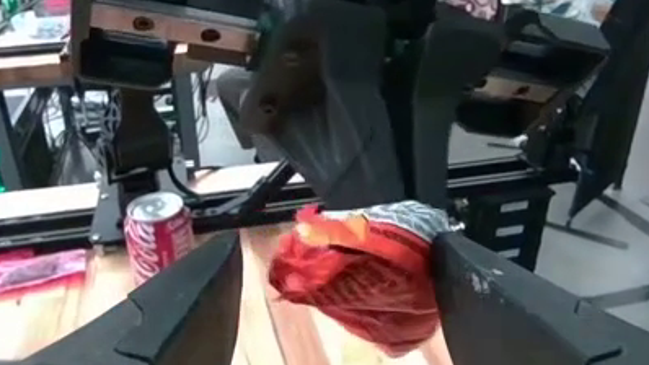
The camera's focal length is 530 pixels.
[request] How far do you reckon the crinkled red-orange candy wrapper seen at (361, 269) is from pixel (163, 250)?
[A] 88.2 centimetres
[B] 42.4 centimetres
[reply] B
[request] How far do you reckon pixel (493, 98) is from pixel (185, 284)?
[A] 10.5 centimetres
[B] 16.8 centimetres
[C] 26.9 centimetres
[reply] B
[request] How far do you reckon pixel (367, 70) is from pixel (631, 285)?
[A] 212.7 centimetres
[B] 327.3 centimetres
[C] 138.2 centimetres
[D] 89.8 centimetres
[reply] A
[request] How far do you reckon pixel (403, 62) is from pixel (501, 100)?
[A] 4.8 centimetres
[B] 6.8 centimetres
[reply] B
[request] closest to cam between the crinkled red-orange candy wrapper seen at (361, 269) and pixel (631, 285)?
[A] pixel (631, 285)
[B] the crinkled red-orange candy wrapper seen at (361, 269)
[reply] B
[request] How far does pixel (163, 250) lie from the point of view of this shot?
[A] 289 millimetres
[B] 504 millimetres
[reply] B
